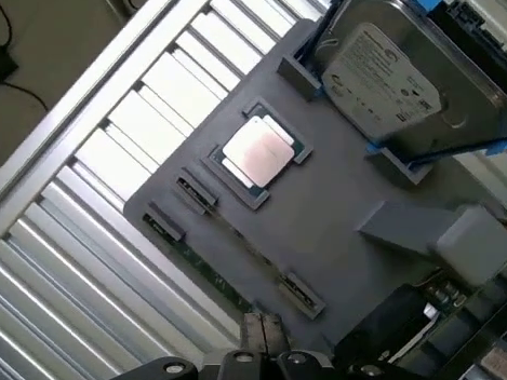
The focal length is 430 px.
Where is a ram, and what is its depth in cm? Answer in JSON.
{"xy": [213, 274], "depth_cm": 31.9}
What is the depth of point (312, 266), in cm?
32.7
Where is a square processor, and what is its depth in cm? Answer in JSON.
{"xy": [257, 151], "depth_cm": 31.1}
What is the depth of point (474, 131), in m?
0.208
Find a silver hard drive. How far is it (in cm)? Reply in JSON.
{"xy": [412, 71], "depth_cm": 20.6}
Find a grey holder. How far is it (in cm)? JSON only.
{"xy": [336, 212], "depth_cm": 32.6}
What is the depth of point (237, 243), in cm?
32.8
